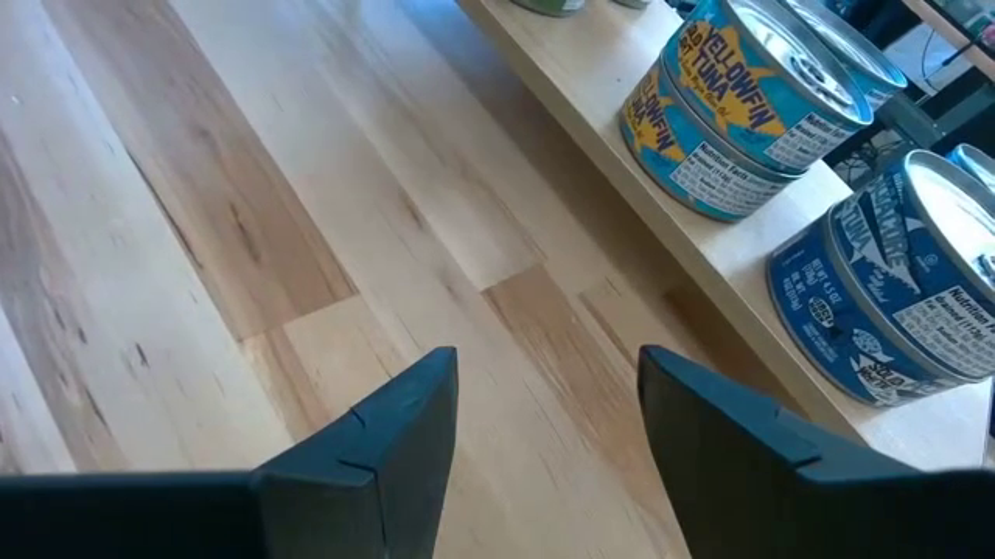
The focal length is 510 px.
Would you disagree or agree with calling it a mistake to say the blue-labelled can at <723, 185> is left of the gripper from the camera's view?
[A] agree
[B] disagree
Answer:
[A] agree
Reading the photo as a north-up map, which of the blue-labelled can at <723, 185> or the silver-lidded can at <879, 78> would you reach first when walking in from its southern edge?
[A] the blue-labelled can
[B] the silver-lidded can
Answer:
[A] the blue-labelled can
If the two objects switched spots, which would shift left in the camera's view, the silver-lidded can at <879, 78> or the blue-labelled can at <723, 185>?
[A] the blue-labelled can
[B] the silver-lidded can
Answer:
[B] the silver-lidded can
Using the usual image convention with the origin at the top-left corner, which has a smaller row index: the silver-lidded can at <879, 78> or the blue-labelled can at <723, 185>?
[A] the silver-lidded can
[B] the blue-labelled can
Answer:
[A] the silver-lidded can
